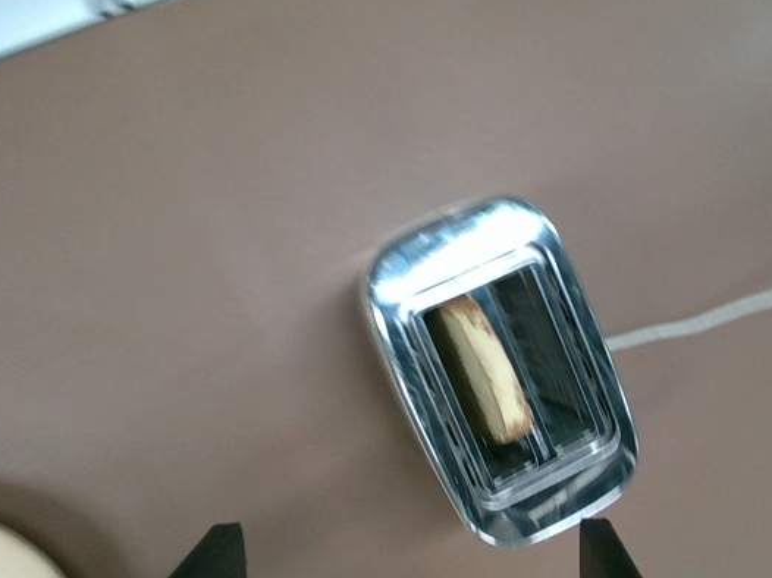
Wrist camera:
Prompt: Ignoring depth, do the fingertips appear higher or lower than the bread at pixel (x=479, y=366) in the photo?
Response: The fingertips are lower in the photo.

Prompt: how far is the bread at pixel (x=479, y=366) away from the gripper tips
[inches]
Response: The bread at pixel (x=479, y=366) is located 9.2 inches from the end effector's fingertips.

